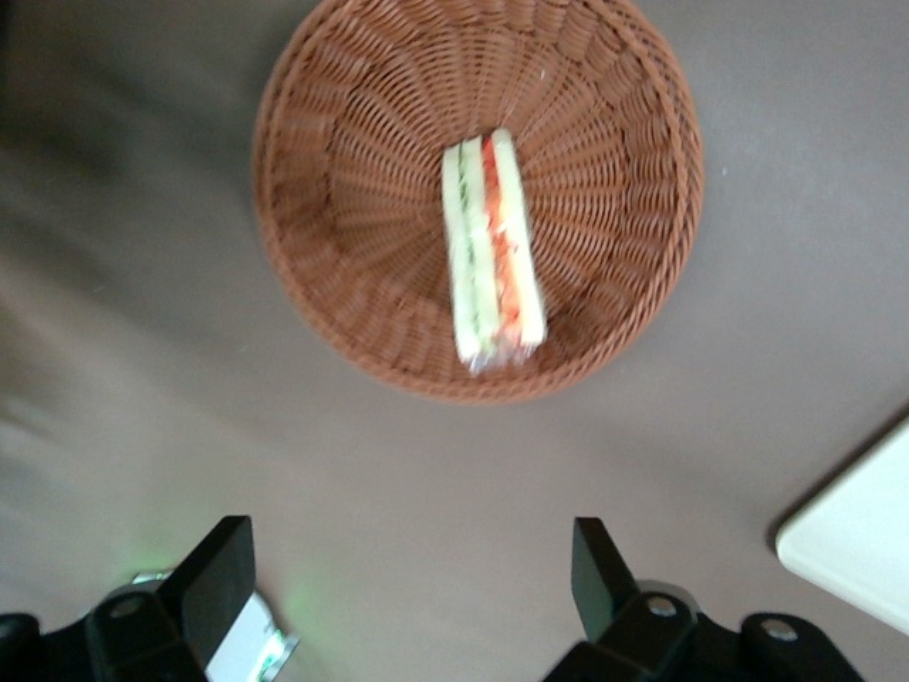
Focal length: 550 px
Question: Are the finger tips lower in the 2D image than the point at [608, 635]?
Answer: No

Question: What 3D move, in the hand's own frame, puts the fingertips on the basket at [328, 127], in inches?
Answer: Left 3.1 in / up 6.6 in / forward 10.1 in

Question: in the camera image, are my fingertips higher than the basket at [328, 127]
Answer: No

